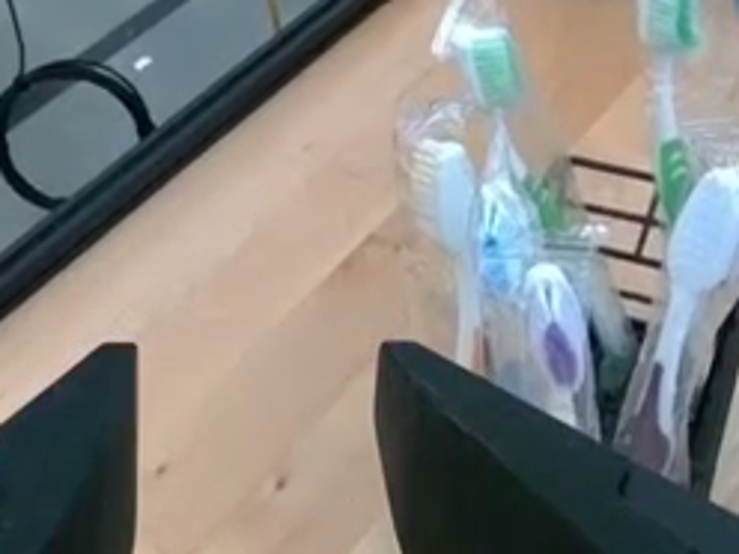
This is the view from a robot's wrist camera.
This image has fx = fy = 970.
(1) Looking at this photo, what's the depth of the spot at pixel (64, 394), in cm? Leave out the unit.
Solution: 8.7
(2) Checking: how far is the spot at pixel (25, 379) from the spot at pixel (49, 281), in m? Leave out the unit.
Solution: 0.060
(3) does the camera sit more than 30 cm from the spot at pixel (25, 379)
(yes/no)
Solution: yes
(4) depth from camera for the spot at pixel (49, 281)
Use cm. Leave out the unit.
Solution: 47.7
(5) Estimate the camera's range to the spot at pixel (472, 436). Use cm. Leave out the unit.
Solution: 8.5
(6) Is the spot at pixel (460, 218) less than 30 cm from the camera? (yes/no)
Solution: yes
